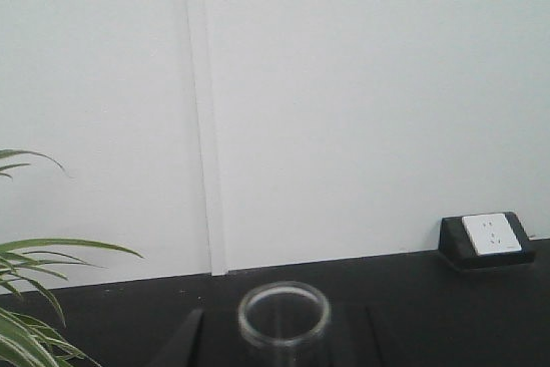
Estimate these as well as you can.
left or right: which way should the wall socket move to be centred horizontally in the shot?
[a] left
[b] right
[a] left
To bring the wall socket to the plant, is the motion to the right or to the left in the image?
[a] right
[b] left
[b] left
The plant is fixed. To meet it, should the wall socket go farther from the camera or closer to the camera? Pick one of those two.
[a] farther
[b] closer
[b] closer
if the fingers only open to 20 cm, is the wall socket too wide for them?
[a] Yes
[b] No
[b] No
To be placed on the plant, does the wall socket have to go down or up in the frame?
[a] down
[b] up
[a] down
